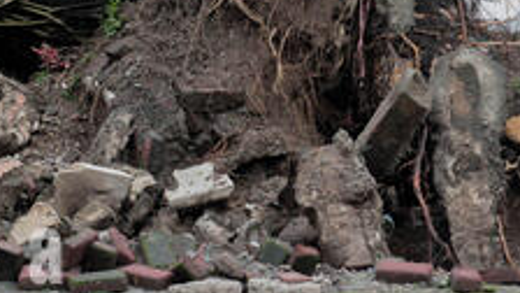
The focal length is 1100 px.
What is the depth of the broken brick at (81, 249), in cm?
461.3
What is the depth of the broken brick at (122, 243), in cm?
476.2
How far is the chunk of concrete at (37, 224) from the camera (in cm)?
498.8
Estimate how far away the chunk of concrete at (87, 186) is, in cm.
519.1
